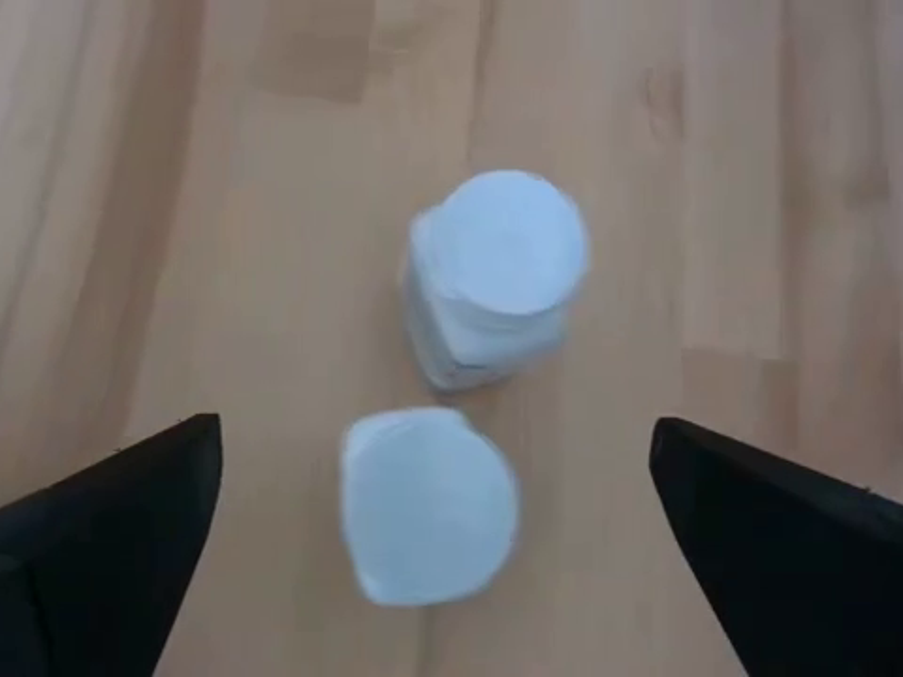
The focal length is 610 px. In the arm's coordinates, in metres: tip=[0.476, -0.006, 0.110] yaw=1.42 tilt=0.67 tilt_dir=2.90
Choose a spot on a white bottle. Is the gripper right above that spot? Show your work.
White bottle: at (497, 245)
Going straight down, the gripper lands at: (432, 469)
Offset right in the picture ~ 0.017 m
Offset up in the picture ~ 0.054 m
Picture right, in the arm's axes = (cos(yaw), sin(yaw)) = (cos(1.42), sin(1.42)) = (0.150, 0.989)
Picture up, in the arm's axes = (-sin(yaw), cos(yaw)) = (-0.989, 0.150)
Move = offset right * picture right + offset up * picture up = 0.017 * (0.150, 0.989) + 0.054 * (-0.989, 0.150) = (-0.051, 0.025) m
Target = tip + move = (0.476, -0.006) + (-0.051, 0.025) = (0.425, 0.019) m
Distance to move = sqrt((-0.051)**2 + 0.025**2) = 0.057 m
Lined up (within 0.02 m)? 0.057 >= 0.02, so no
